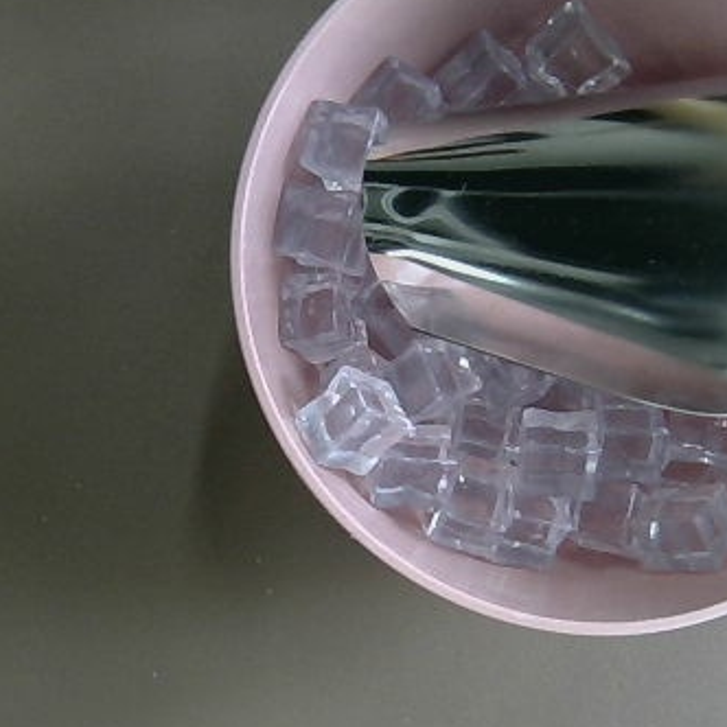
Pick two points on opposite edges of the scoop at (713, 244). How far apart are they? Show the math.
Physical size ~ 8.8 cm
Endpoints: (713, 82), (713, 412)
Size in pixels = 412 - 82 = 330 px
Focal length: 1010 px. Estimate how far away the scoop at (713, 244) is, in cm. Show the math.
Depth = focal length * physical size / size in pixels = 1010 * 8.8 / 330 = 26.9 cm
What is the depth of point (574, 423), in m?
0.311
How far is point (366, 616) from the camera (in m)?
0.362
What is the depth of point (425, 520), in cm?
31.8
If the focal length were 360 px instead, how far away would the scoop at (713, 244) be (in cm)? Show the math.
Depth = focal length * physical size / size in pixels = 360 * 8.8 / 330 = 9.6 cm
